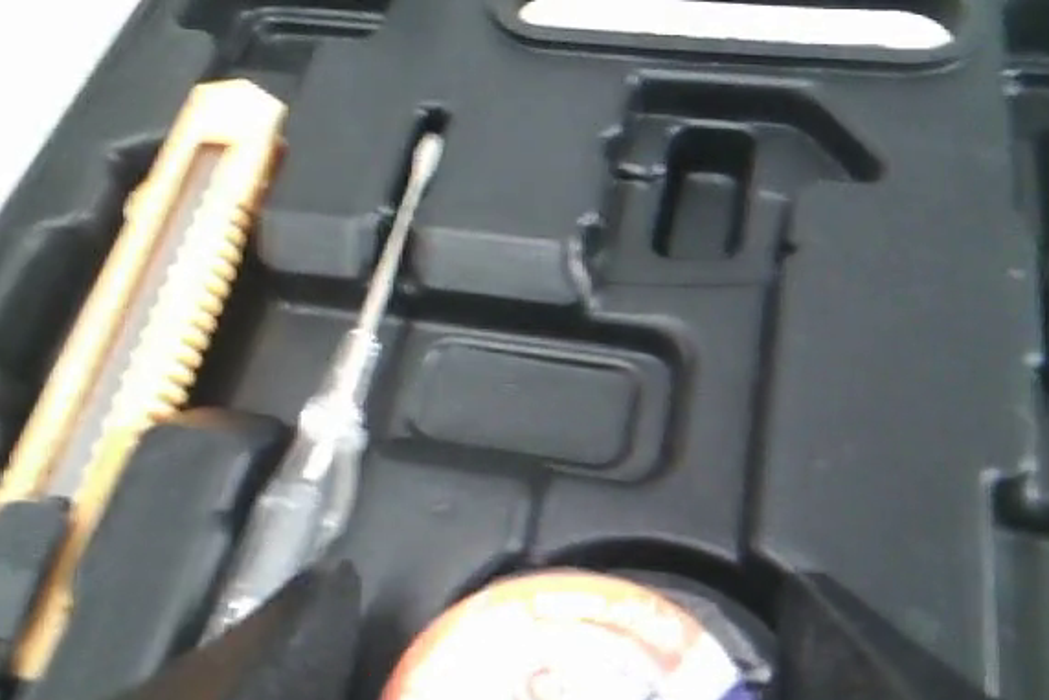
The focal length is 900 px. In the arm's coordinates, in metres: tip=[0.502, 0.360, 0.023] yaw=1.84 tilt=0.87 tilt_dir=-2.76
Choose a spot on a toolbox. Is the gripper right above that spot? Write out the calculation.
Toolbox: pixel (761, 322)
Spot straight below the gripper: (558, 659)
Error right in the picture ≈ 0.036 m
Error up in the picture ≈ 0.066 m
Picture right, in the arm's axes = (cos(yaw), sin(yaw)) = (cos(1.84), sin(1.84)) = (-0.266, 0.964)
Picture up, in the arm's axes = (-sin(yaw), cos(yaw)) = (-0.964, -0.266)
Move = error right × picture right + error up × picture up = 0.036 × (-0.266, 0.964) + 0.066 × (-0.964, -0.266) = (-0.073, 0.017) m
Goal = tip + move = (0.502, 0.360) + (-0.073, 0.017) = (0.429, 0.377) m
Length of the move = √((-0.073)² + 0.017²) = 0.075 m
Lined up (within 0.02 m)? 0.075 ≥ 0.02, so no
